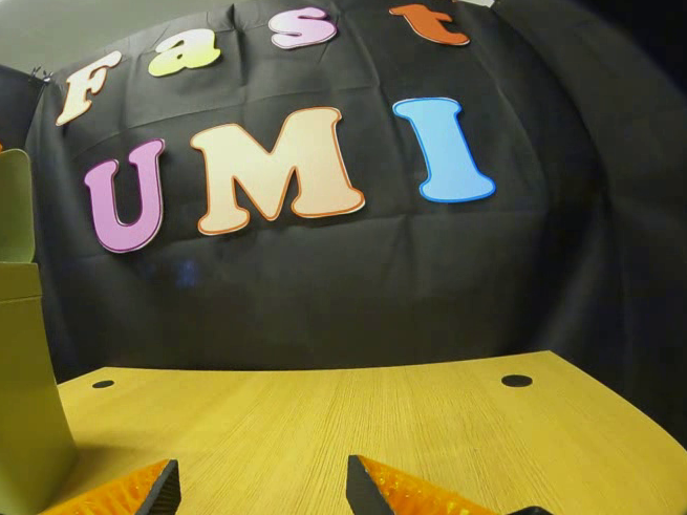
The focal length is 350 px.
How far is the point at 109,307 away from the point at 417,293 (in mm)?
803

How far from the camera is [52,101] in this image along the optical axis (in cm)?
79.1

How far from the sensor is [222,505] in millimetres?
225

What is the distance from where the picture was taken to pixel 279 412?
1.554ft

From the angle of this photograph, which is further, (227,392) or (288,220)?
(288,220)

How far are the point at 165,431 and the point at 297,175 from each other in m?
0.62

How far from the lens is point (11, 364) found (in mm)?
184

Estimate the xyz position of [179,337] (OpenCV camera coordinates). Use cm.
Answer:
(-40.1, 21.8, 73.1)

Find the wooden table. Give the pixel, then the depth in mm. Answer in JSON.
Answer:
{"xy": [326, 431], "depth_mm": 406}

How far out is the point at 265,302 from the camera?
711 mm

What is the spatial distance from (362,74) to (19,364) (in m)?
0.92

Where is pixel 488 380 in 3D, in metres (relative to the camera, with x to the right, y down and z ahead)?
(0.284, 0.235, 0.541)

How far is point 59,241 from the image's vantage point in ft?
2.54

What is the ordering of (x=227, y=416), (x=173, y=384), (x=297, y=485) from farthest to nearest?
(x=173, y=384), (x=227, y=416), (x=297, y=485)

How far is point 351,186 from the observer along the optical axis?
702mm

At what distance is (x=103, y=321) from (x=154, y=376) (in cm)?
26.6

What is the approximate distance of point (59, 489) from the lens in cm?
17.6

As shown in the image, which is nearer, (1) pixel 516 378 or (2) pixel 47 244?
(1) pixel 516 378
